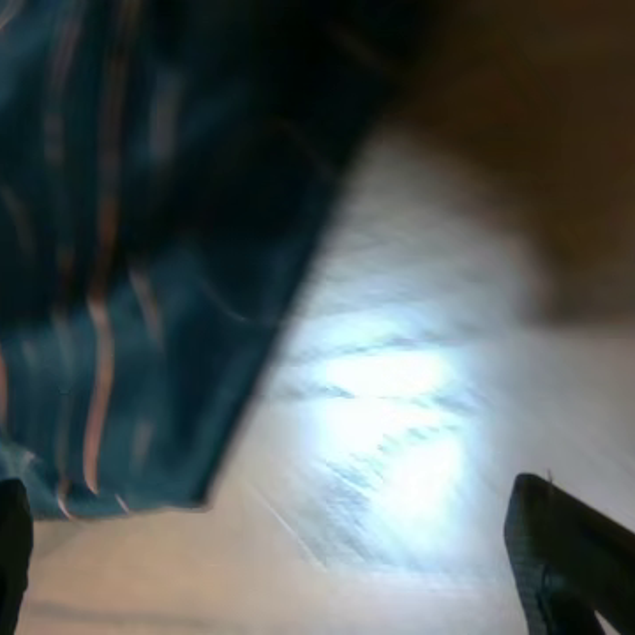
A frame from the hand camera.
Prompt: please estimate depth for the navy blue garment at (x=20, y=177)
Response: 5.7in

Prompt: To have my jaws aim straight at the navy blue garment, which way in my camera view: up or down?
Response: up

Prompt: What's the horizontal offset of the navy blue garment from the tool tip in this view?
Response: 2.5in to the left

